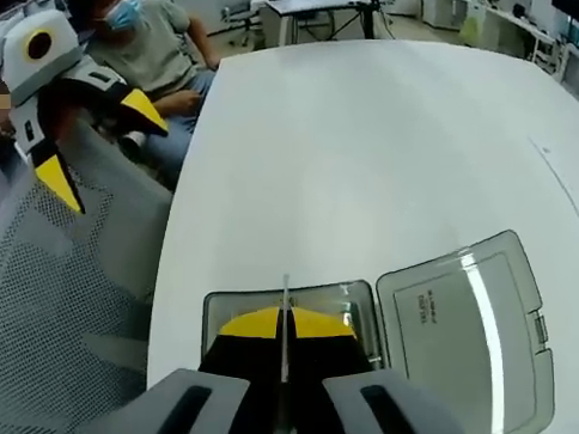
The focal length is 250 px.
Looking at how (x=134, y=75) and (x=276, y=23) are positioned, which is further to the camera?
(x=276, y=23)

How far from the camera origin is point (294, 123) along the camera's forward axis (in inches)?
13.47

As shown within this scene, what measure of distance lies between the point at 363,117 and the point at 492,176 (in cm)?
20.4

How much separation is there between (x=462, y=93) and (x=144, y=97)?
0.51 m

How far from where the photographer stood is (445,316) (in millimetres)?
137

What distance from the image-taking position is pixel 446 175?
25.9cm

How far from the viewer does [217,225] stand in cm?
25.9

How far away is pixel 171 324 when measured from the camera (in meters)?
0.20

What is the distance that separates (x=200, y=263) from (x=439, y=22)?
15.724 feet

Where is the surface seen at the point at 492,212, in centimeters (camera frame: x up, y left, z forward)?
(0.0, -23.4, 22.1)

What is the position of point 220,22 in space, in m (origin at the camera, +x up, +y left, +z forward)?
(3.201, 1.104, 3.128)

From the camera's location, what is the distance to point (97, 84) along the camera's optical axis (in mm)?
142

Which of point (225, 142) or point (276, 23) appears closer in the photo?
point (225, 142)

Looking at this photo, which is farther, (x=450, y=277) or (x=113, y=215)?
(x=113, y=215)

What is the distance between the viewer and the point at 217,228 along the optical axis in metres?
0.26

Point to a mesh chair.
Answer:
(54,312)

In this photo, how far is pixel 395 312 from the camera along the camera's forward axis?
15.1 cm

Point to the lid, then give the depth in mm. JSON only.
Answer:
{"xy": [467, 324], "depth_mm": 126}

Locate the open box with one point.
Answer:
(287, 294)

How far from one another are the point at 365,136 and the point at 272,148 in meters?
0.12
